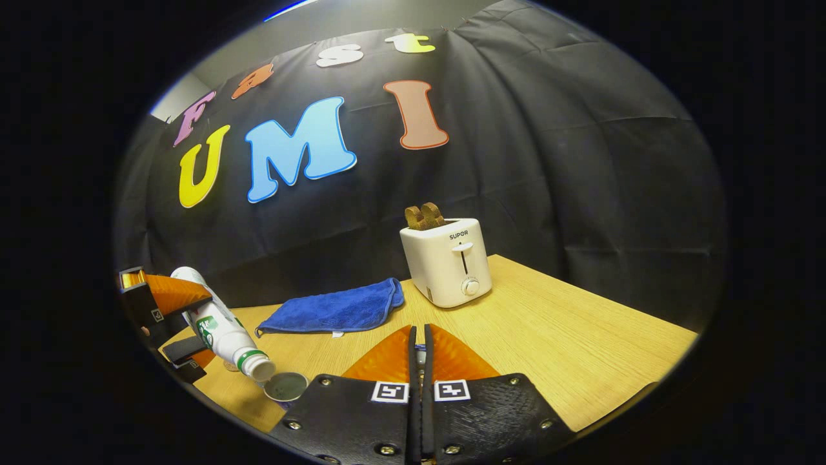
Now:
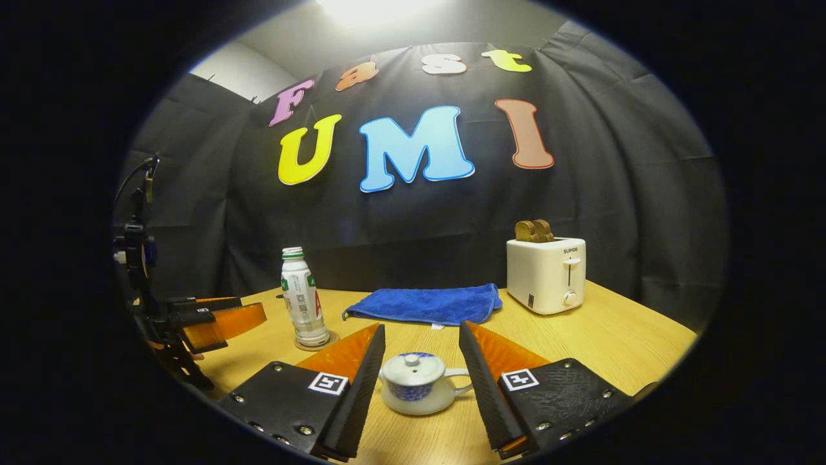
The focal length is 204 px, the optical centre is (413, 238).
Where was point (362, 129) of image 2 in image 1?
[248, 136]
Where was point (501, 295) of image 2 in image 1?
[405, 289]
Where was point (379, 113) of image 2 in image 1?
[266, 117]
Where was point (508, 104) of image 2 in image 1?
[398, 85]
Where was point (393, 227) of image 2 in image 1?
[284, 234]
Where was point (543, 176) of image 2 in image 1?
[437, 155]
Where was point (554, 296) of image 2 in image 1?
[451, 286]
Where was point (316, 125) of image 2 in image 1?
[208, 140]
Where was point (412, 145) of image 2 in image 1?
[292, 145]
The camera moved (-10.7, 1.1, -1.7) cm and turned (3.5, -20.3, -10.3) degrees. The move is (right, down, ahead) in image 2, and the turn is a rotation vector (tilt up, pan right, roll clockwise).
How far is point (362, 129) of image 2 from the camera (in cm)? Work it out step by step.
Match in image 1: (248, 136)
Lens distortion: too large to triangulate
Depth by eye ≈ 62.8 cm
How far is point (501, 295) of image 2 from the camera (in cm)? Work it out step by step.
Match in image 1: (405, 289)
Lens distortion: too large to triangulate
Depth by eye ≈ 51.1 cm
